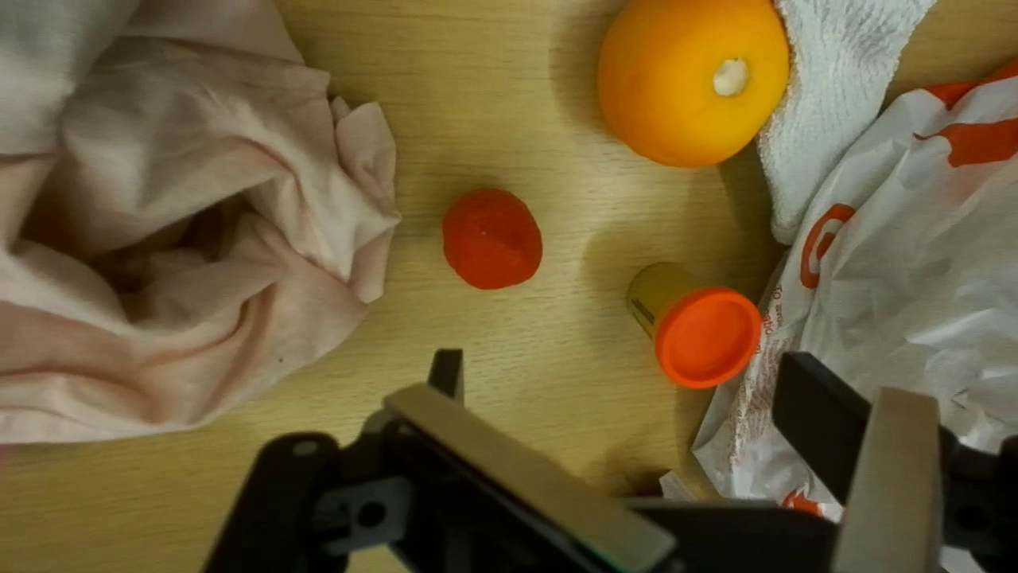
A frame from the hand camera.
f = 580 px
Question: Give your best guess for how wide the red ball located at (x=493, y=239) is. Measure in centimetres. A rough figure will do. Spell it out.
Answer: four centimetres

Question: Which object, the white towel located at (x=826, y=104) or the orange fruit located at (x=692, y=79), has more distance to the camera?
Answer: the white towel

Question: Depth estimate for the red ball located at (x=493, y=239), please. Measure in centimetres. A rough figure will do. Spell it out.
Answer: twenty-four centimetres

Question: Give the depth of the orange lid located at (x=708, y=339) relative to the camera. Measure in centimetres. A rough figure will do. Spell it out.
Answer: twenty-eight centimetres

